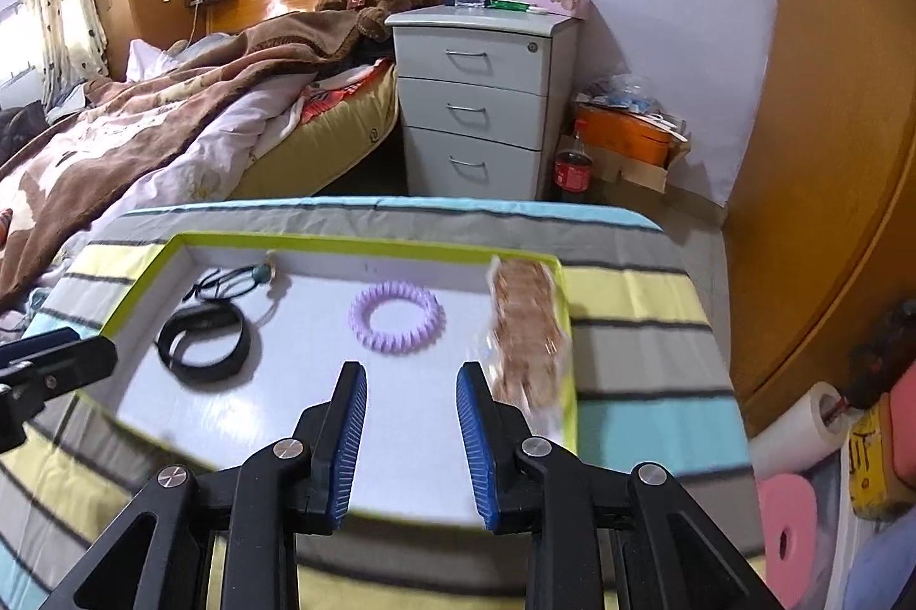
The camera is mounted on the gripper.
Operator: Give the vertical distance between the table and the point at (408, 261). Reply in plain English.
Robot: Relative to the table, the height of the point at (408, 261) is 19 mm.
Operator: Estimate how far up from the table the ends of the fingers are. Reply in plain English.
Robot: The tool tip's height over the table is 65 mm.
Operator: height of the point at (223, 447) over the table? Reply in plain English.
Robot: The point at (223, 447) is 0 mm above the table.
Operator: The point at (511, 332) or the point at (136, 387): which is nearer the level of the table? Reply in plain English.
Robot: The one that's lower is the point at (136, 387).
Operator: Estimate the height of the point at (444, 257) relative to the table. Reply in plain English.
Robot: Measured up from the table, the point at (444, 257) is at 24 mm.
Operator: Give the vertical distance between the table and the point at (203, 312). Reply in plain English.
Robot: Measured up from the table, the point at (203, 312) is at 18 mm.
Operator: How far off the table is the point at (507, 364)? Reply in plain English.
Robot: Relative to the table, the height of the point at (507, 364) is 45 mm.
